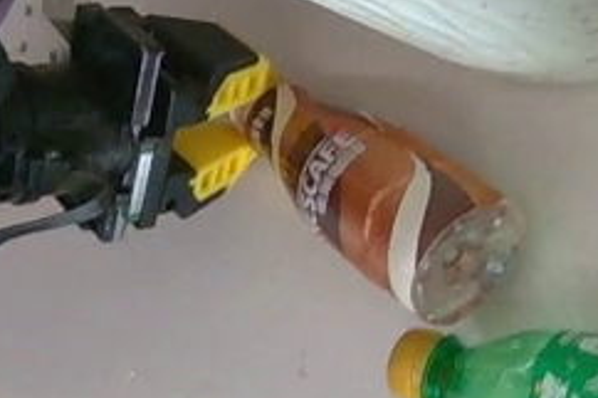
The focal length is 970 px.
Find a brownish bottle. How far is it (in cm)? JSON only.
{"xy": [381, 201], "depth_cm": 37.0}
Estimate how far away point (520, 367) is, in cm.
32.6
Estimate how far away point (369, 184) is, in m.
0.378
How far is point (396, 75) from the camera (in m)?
0.449
